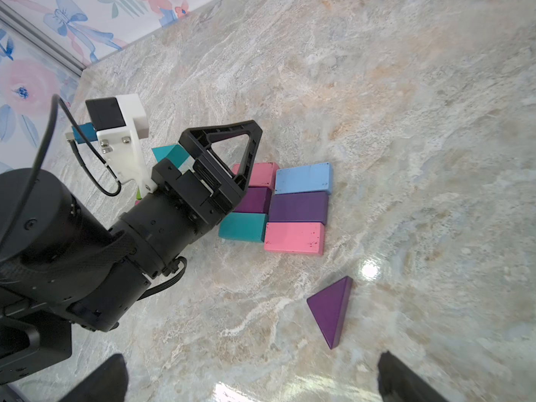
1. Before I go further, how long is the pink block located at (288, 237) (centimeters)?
Measured end to end, the pink block located at (288, 237) is approximately 6.3 cm.
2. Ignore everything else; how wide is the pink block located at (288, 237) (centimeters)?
The breadth of the pink block located at (288, 237) is about 3.0 cm.
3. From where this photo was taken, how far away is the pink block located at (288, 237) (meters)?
The z-distance from the camera to the pink block located at (288, 237) is 0.267 m.
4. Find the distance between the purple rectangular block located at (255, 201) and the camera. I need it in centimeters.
The purple rectangular block located at (255, 201) appears at a camera distance of 30.1 cm.
